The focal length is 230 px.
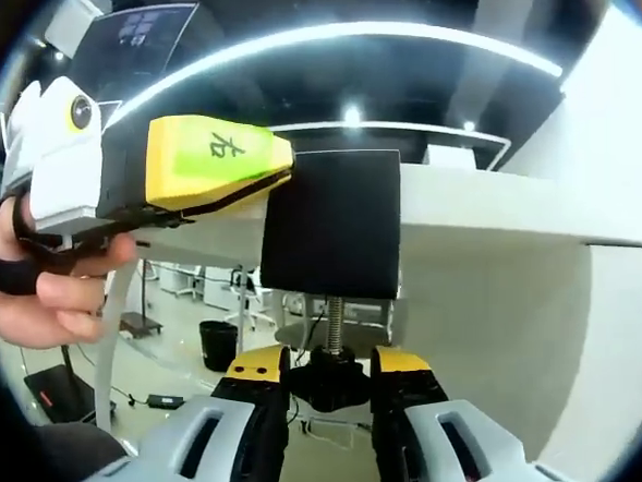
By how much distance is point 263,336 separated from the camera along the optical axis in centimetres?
200.0

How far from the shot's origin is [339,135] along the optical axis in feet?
10.798

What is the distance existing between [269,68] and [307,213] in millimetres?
2965

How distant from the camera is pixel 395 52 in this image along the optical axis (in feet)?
5.773

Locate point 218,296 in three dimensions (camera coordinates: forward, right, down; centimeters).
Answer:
(255.3, -125.1, 66.9)

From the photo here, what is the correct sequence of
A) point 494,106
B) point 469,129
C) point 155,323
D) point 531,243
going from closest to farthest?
1. point 531,243
2. point 155,323
3. point 494,106
4. point 469,129

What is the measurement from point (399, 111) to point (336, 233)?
331.0cm

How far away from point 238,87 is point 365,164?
3.301 m

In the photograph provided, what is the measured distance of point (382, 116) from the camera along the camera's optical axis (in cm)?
281.5

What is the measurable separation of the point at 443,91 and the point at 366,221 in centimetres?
314.5

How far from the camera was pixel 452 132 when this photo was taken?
262.7 centimetres

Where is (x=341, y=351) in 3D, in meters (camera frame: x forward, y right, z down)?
(0.093, 0.009, 0.049)

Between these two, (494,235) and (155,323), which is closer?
(494,235)

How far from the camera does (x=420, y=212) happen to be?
74 mm

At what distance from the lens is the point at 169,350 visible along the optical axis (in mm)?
1217

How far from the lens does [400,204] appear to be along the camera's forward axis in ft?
0.241

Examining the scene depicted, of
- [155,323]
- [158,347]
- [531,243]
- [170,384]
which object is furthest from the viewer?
[155,323]

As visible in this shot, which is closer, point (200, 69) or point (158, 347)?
point (158, 347)

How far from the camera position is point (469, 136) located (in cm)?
258.9

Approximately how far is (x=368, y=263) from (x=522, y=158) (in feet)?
12.338

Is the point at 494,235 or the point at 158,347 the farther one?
the point at 158,347

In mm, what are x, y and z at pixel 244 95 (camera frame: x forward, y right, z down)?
(2578, -1077, -1985)

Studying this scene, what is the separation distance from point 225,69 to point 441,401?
3.224 meters
